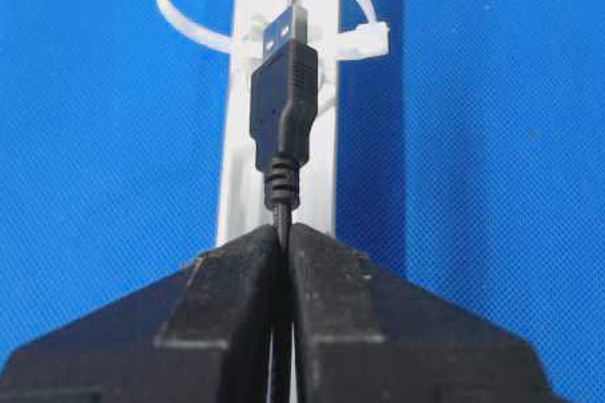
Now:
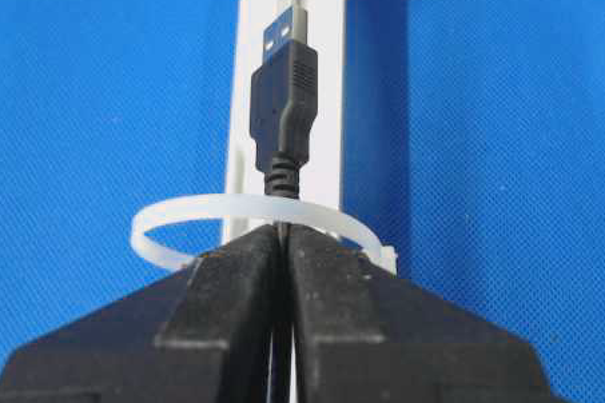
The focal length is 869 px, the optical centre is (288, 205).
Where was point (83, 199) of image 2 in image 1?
[109, 14]
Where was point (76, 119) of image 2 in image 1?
out of view
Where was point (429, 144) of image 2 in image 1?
out of view
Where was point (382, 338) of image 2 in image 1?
on the gripper
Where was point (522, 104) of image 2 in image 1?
out of view
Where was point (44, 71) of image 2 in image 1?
out of view
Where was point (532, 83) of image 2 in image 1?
out of view
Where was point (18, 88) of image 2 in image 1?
out of view
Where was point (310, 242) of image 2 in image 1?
on the gripper
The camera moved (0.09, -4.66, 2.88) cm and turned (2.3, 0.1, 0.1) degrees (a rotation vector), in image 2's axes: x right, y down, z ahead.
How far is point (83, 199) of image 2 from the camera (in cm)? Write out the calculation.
Match in image 1: (109, 14)
Lens distortion: small
Corrected for the turn = (109, 14) rotated by (-2.3, -0.1, -0.1) degrees = (109, 51)
Shift in y = 51 − 199 = -148 px
Pixels from centre = 51 − 205 = -154 px
Depth = (focal length × move down − pixels from centre × move ahead) ÷ shift = (869 × (-4.66) − (-154) × 2.88) ÷ (-148) = (-4049.54 − (-443.52)) ÷ (-148) = -3606.02 ÷ (-148) = 24.4 cm
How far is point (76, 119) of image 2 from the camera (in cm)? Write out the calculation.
Match in image 1: out of view, so can't triangulate
Depth by eye ≈ 25.2 cm
